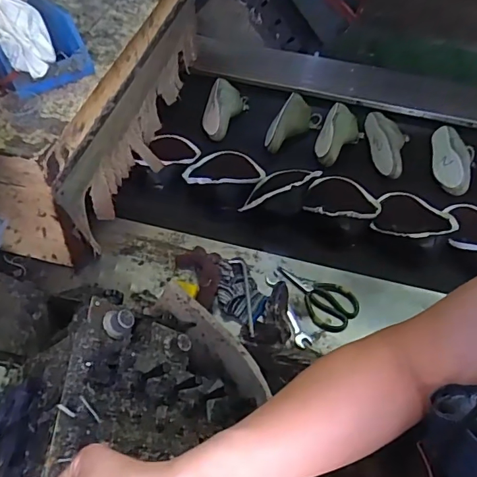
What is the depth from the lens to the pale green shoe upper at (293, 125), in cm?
124.3
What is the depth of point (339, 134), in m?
1.17
